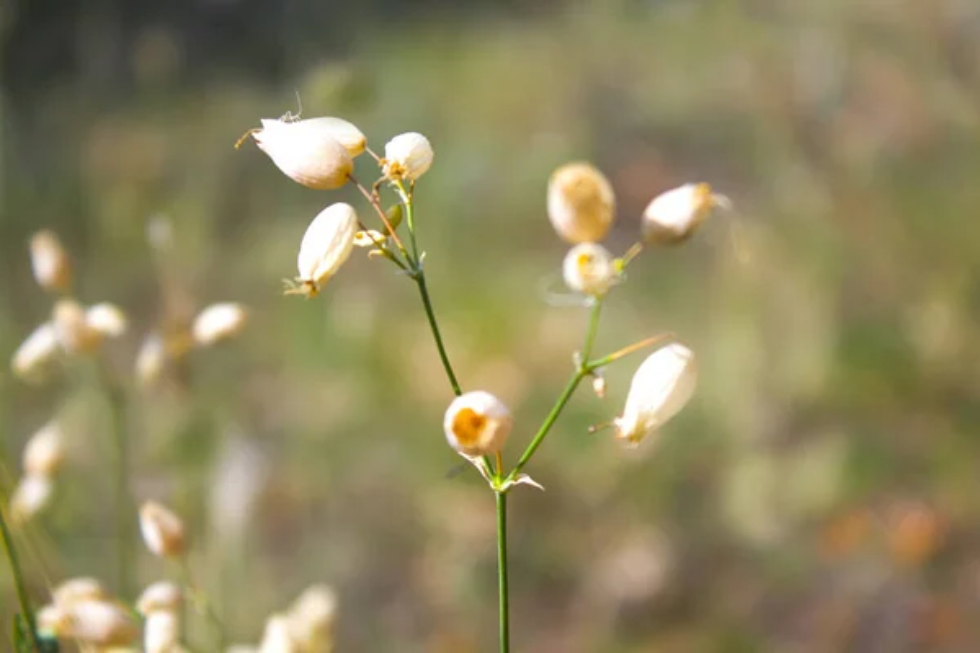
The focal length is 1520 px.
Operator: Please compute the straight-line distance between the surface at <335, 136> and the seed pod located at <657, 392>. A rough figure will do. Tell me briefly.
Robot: approx 6 centimeters
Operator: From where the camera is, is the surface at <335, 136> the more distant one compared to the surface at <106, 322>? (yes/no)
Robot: No.
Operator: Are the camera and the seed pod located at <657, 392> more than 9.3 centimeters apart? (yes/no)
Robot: Yes.
